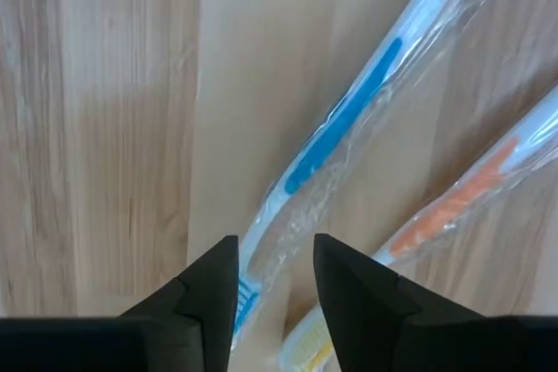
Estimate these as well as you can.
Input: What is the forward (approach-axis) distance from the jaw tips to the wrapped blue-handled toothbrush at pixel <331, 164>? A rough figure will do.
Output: About 0.02 m
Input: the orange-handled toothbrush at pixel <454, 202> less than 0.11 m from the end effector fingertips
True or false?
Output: True
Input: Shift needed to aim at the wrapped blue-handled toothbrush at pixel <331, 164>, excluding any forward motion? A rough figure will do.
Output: Right: 0.02 m and up: 0.02 m
